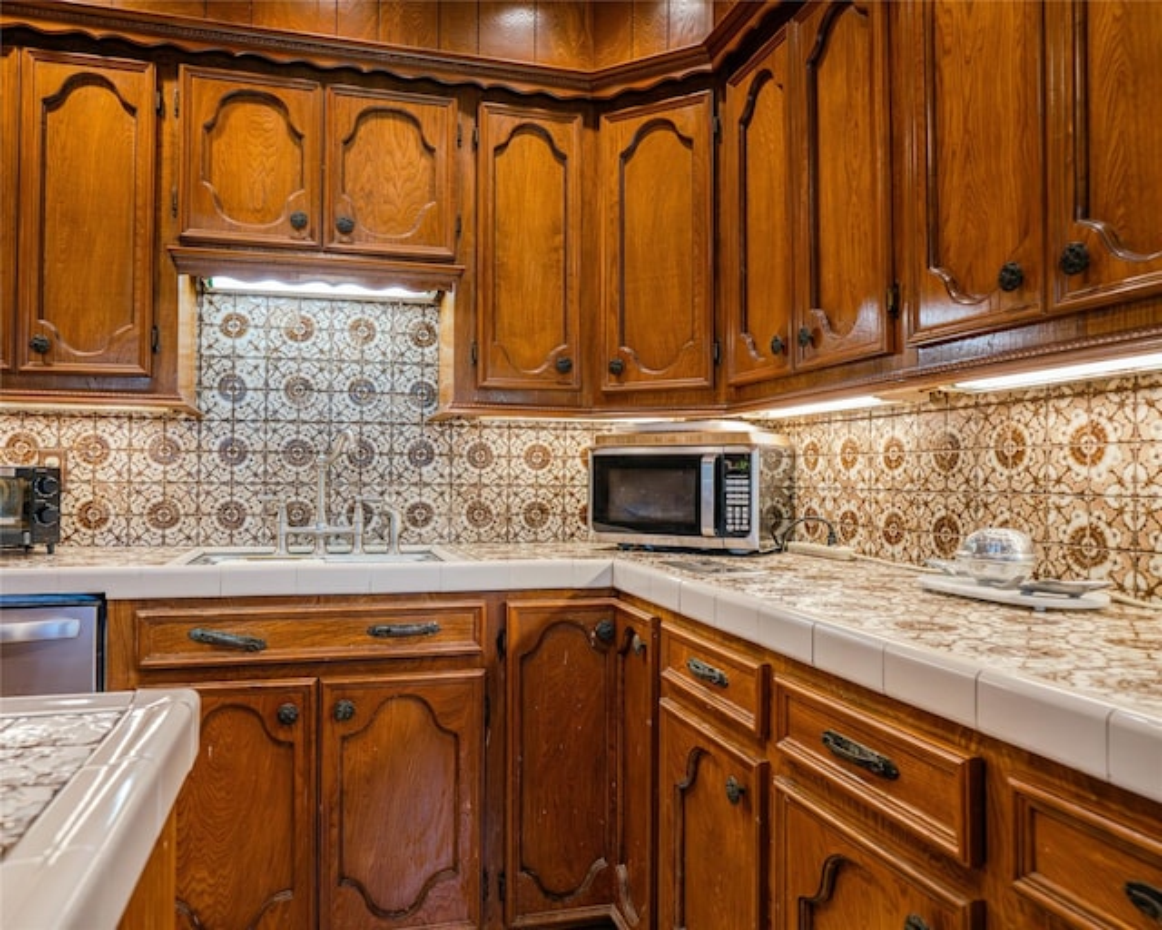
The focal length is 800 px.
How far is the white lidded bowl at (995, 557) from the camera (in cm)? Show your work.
Edges: (955, 557), (1035, 557)
Actual size ≈ 13.7 cm
Size in pixels = 1035 − 955 = 80 px
Distance from the camera = focal length × actual size / size in pixels = 800 × 13.7 / 80 = 137.0 cm
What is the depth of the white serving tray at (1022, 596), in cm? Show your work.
Edges: (919, 586), (1110, 603)
Actual size ≈ 31.4 cm
Size in pixels = √((1110 − 919)² + (603 − 586)²) = 192 px
Distance from the camera = focal length × actual size / size in pixels = 800 × 31.4 / 192 = 130.8 cm
